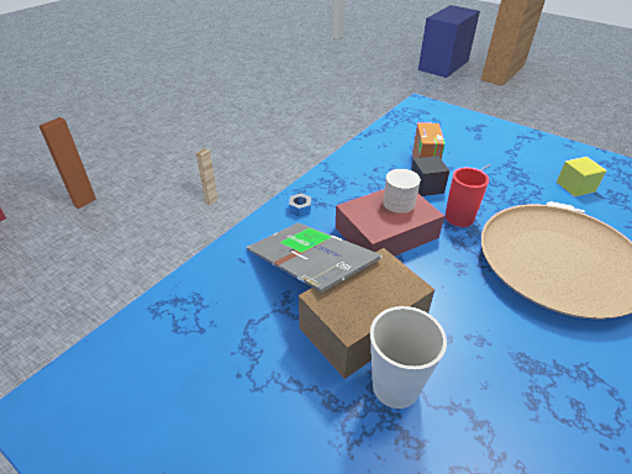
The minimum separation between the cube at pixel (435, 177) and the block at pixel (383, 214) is 36 mm.
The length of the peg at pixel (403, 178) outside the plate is 42 mm.
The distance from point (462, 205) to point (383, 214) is 116 mm.
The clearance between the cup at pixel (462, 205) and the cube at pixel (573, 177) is 178 mm.
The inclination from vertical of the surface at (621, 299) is 68°.
